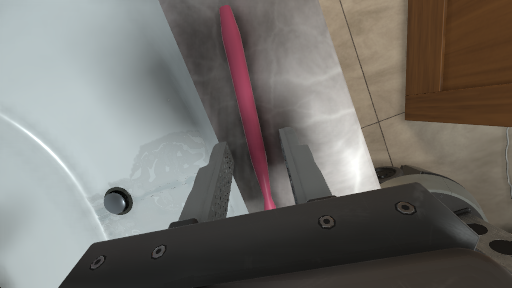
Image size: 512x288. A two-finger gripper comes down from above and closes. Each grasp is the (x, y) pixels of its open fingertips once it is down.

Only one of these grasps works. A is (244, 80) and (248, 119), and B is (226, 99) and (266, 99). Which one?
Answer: B

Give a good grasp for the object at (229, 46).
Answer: [[227, 104], [265, 95]]

